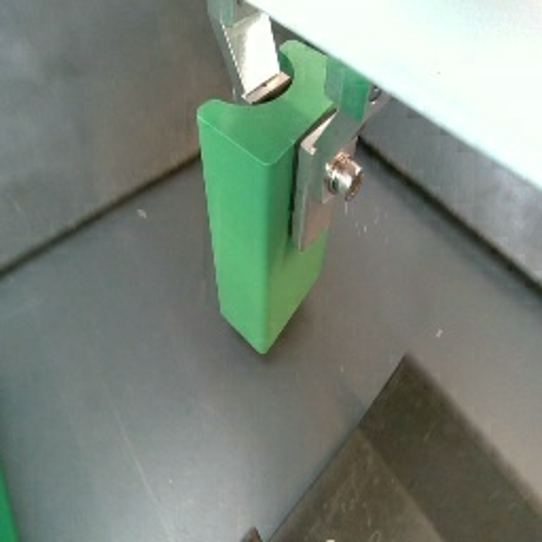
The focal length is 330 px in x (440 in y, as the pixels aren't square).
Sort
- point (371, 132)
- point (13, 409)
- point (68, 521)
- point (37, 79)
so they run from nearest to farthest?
point (68, 521)
point (13, 409)
point (37, 79)
point (371, 132)

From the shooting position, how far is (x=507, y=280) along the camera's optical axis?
0.234m

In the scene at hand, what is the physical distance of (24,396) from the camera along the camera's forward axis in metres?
0.192

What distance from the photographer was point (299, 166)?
0.418 feet

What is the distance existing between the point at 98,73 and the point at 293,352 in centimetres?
20.9

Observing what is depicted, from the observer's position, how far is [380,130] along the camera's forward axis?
0.285 meters

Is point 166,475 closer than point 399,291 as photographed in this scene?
Yes

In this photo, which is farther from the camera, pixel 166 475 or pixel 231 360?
pixel 231 360

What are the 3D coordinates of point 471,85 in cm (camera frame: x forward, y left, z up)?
(5.9, -3.7, 2.5)

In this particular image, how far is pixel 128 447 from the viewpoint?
0.180 metres

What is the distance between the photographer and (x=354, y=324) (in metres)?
0.217

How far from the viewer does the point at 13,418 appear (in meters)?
0.187

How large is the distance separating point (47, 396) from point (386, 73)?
21.4 cm

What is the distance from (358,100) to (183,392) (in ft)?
0.498

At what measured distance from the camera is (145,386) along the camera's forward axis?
0.196 m

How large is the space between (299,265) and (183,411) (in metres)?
0.091

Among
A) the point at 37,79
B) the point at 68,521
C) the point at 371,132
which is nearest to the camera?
the point at 68,521

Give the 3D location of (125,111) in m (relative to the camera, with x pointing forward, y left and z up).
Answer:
(0.256, 0.108, 0.095)

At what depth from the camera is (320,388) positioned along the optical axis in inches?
7.74

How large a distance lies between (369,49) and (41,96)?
0.247m

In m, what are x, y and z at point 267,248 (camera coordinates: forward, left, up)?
(0.144, -0.001, 0.008)

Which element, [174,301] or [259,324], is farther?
[174,301]

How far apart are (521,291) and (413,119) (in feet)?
0.412
